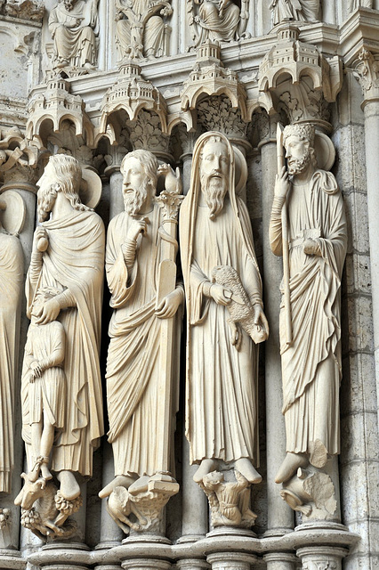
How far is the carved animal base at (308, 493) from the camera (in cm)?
563.3
